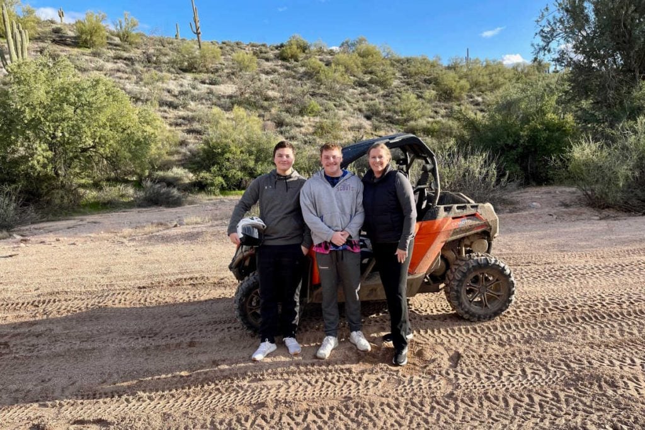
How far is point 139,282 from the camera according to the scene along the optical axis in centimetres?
598

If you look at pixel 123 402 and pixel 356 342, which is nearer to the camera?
pixel 123 402

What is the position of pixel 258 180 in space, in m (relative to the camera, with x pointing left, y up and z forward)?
(0.59, 0.32, 3.88)

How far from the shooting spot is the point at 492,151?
15617 millimetres

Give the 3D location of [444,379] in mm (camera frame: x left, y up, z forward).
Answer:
(-928, -1251, 3191)

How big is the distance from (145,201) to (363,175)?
45.2 feet

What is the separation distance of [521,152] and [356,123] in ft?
48.6

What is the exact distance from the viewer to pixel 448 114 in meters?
32.7

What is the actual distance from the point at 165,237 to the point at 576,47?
53.6 feet

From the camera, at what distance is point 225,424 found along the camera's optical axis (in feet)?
9.19

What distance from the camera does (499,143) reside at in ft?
50.9

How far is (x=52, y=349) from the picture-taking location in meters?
4.05

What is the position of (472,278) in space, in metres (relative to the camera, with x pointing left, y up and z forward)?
(-1.51, -0.64, 4.20)

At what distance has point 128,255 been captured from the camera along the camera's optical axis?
7.83 m

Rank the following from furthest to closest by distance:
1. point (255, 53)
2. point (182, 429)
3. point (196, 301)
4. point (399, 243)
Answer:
point (255, 53)
point (196, 301)
point (399, 243)
point (182, 429)

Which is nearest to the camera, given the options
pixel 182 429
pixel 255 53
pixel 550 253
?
pixel 182 429

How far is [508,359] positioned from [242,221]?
249 cm

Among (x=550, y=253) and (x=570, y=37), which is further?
(x=570, y=37)

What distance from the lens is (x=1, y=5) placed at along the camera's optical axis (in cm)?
3350

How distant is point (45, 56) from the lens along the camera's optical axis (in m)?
15.5

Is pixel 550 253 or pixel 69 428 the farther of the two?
pixel 550 253

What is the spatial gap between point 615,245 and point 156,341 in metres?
6.84

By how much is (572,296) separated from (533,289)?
41 centimetres
